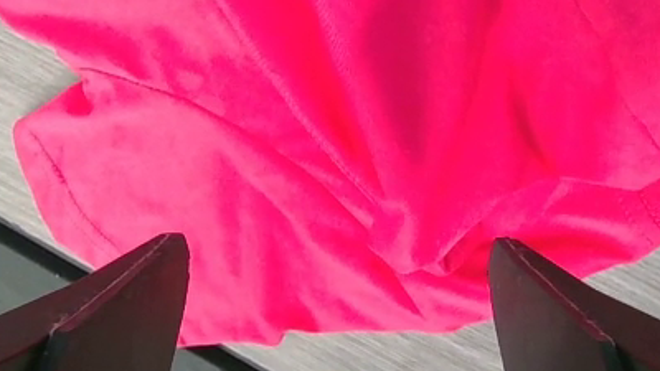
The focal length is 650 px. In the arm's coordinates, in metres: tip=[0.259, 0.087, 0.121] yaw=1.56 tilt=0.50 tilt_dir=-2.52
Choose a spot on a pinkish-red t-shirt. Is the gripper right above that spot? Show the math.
Pinkish-red t-shirt: at (383, 23)
Going straight down, the gripper lands at: (403, 135)
Gap right in the image ≈ -0.010 m
Gap up in the image ≈ 0.032 m
Image right, in the arm's axes = (cos(yaw), sin(yaw)) = (cos(1.56), sin(1.56)) = (0.011, 1.000)
Image up, in the arm's axes = (-sin(yaw), cos(yaw)) = (-1.000, 0.011)
Move = gap right × image right + gap up × image up = -0.010 × (0.011, 1.000) + 0.032 × (-1.000, 0.011) = (-0.032, -0.010) m
Goal = tip + move = (0.259, 0.087) + (-0.032, -0.010) = (0.227, 0.077) m
Distance to move = √((-0.032)² + (-0.010)²) = 0.034 m
Lined up (within 0.02 m)? 0.034 ≥ 0.02, so no
